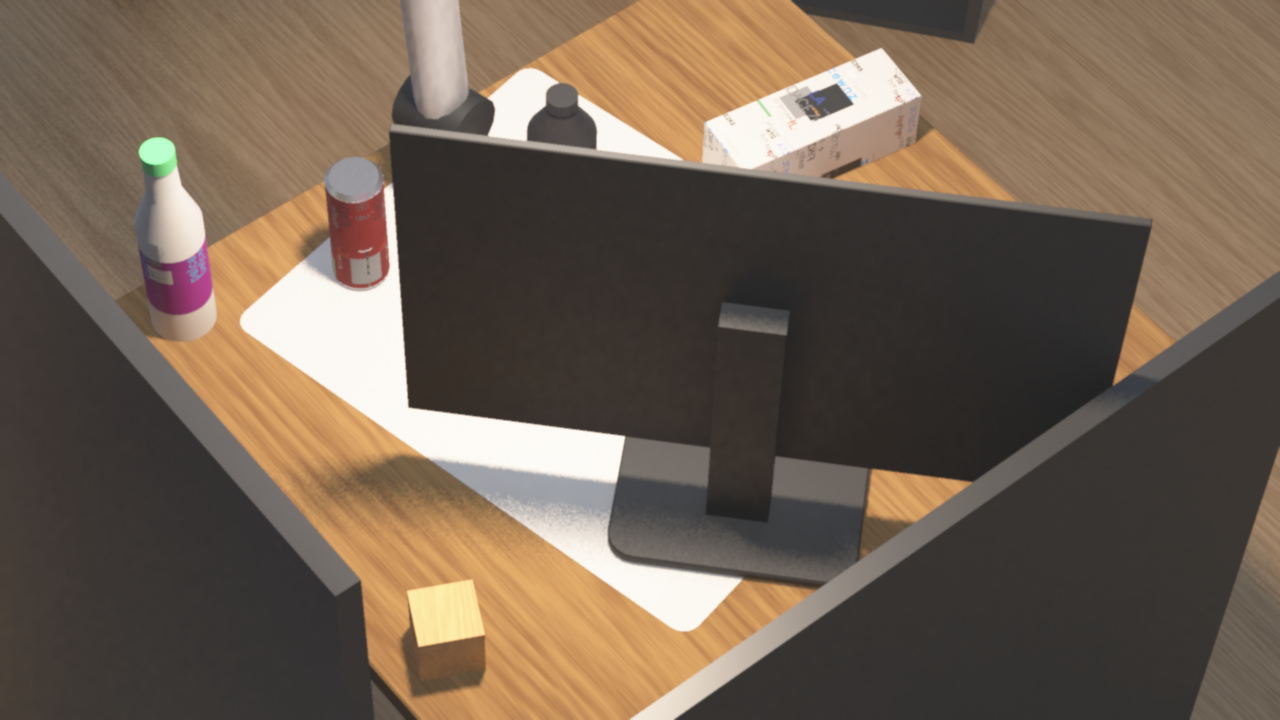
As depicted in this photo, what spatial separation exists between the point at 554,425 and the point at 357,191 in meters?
0.28

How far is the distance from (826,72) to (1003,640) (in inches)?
23.59

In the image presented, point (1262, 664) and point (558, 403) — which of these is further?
point (1262, 664)

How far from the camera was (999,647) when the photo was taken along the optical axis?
2611 mm

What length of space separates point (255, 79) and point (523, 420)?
5.143ft

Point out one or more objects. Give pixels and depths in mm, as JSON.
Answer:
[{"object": "cube", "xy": [446, 630], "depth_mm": 2509}, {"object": "bottle", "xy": [173, 249], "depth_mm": 2649}]

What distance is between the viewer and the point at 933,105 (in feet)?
13.31

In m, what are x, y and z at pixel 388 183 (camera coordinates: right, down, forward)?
(-0.240, -0.168, 2.873)

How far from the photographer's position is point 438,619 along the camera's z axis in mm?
2515

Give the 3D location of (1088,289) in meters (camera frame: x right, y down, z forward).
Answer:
(0.351, -0.055, 2.361)

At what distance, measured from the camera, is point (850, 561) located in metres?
2.61

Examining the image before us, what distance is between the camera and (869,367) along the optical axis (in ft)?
8.14

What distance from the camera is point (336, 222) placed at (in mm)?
2720

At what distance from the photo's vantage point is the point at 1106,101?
406.9 cm

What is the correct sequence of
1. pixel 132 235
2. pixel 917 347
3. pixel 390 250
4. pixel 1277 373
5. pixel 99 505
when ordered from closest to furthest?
pixel 99 505
pixel 917 347
pixel 1277 373
pixel 390 250
pixel 132 235

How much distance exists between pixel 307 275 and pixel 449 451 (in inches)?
9.54

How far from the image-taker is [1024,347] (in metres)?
2.43

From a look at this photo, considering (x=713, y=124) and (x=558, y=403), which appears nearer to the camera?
(x=558, y=403)
